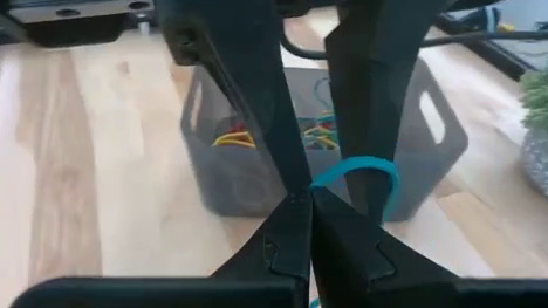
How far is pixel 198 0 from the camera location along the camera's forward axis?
0.301ft

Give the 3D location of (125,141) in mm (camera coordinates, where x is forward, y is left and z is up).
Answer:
(353, 137, 12)

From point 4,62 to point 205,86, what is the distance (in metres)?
0.271

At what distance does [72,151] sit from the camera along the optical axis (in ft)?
1.112

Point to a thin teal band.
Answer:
(363, 162)

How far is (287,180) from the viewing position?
11.2cm

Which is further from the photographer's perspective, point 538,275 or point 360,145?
point 538,275

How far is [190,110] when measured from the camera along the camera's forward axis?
0.887 ft

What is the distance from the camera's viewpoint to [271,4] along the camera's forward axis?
3.75 inches

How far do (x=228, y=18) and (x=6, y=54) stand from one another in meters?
0.471

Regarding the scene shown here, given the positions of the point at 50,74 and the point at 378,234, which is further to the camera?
the point at 50,74

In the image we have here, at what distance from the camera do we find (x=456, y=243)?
29.7cm

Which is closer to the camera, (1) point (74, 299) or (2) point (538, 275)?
(1) point (74, 299)

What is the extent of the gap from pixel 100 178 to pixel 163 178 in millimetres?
52

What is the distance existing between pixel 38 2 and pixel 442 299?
10.7 cm

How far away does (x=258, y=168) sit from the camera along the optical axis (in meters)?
0.254

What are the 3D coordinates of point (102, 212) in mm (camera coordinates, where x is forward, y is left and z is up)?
(296, 133, -45)

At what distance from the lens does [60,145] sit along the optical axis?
1.128ft
